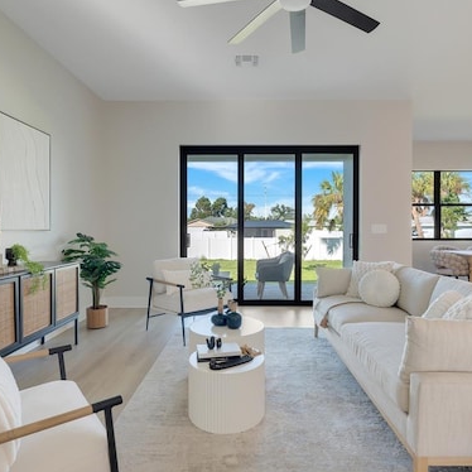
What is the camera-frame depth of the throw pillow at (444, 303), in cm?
218.2
